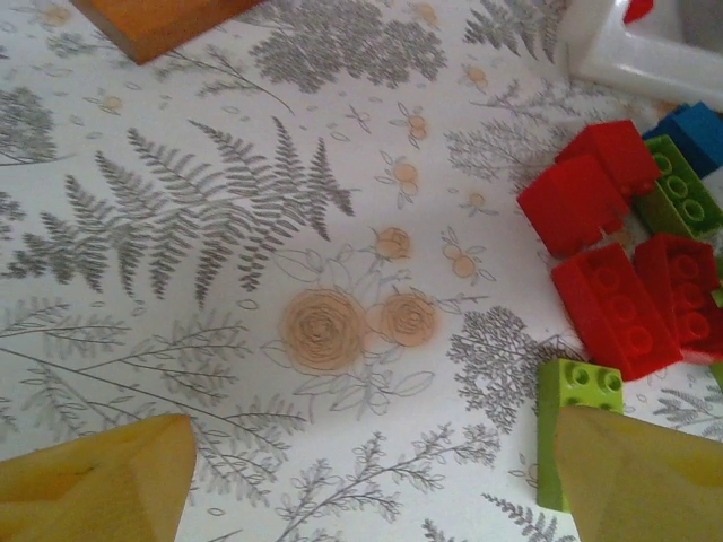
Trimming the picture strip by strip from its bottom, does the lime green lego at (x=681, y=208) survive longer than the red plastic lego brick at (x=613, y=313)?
yes
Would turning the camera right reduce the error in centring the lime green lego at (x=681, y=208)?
yes
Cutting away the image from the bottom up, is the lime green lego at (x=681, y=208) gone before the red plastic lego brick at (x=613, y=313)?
no
